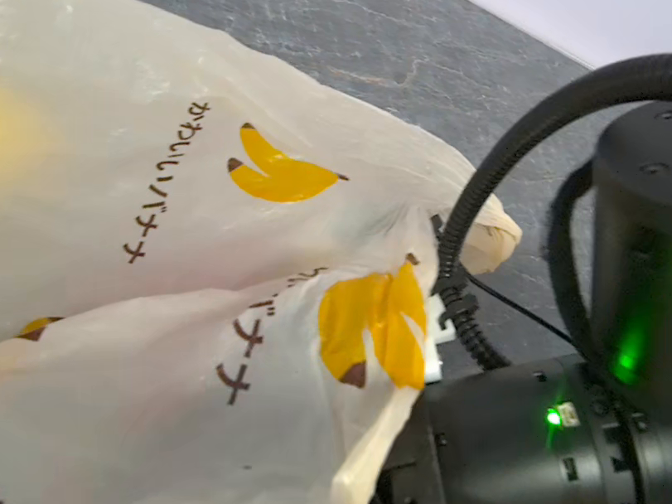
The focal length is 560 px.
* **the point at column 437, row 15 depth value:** 580 mm
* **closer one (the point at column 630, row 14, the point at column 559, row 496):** the point at column 559, row 496
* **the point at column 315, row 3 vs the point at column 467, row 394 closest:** the point at column 467, row 394
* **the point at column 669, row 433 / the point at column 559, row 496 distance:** 36 mm
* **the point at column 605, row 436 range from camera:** 161 mm
